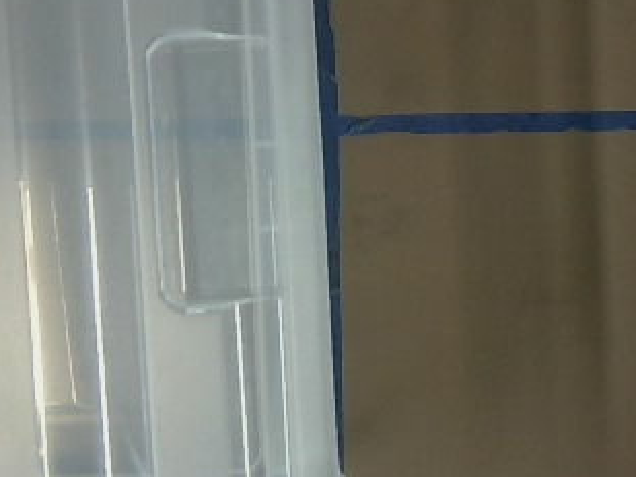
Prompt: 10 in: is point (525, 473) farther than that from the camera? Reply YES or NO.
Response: YES.

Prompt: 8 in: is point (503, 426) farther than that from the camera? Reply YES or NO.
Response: YES.

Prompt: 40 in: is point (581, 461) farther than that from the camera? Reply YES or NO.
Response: NO.

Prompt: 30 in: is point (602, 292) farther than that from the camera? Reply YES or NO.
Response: NO.

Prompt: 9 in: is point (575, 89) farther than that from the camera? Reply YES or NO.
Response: YES.

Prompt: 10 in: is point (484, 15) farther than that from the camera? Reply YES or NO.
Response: YES.

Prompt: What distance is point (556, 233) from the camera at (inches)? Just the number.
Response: 18.5

